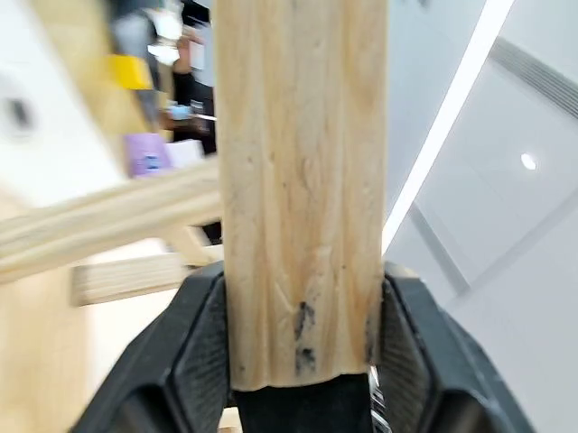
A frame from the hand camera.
How long would a straight line from the point at (344,168) to the point at (366,207) be in cm?
1.2cm.
how far away is the point at (375,25) from the camera in this shot
a. 6.9cm
b. 3.2cm
c. 15.0cm
a. 6.9cm
What's the distance to the point at (236,318) from the camera position?
a. 13.1cm
b. 7.5cm
c. 2.5cm
d. 4.3cm
b. 7.5cm
Distance of the point at (375,25) relative to the point at (277,98)?
a. 6.6cm
b. 3.1cm
b. 3.1cm
From the camera, how far is the point at (366,207)?
a. 15.6cm
b. 7.3cm
c. 70.8cm
d. 33.2cm
b. 7.3cm
